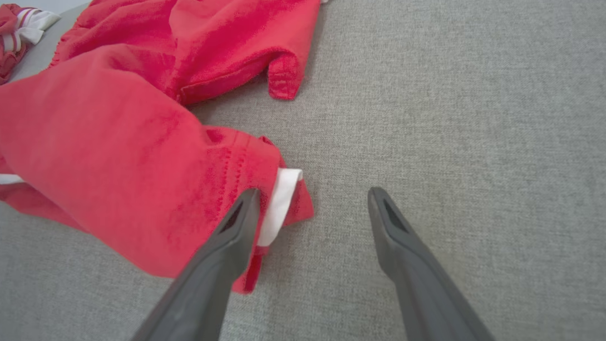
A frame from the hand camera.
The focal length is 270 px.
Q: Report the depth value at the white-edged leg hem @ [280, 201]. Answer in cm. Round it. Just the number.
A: 11
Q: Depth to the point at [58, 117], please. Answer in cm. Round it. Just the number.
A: 14
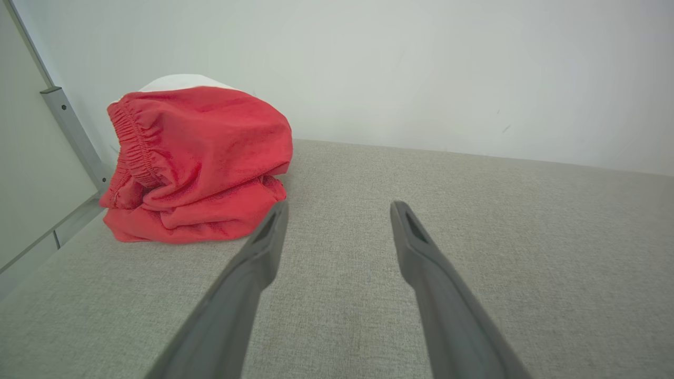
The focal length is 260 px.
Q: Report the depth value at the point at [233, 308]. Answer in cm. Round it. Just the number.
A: 6
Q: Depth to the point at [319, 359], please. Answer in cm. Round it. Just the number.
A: 17
